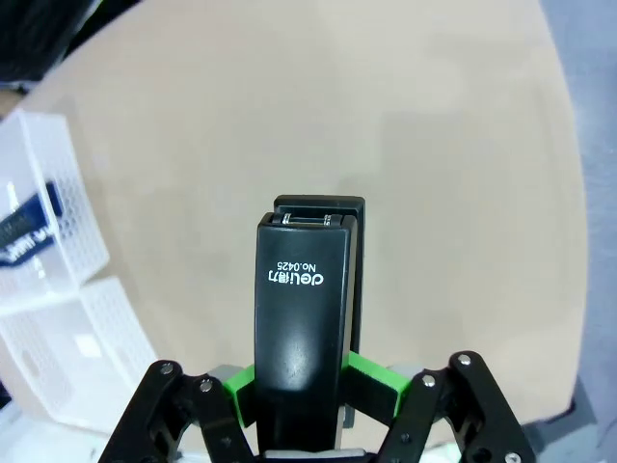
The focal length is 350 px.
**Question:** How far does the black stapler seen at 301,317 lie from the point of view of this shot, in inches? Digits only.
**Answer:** 4.0

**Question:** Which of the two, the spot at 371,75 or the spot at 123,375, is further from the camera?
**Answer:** spot at 123,375

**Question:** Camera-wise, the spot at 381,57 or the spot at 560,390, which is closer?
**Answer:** spot at 381,57

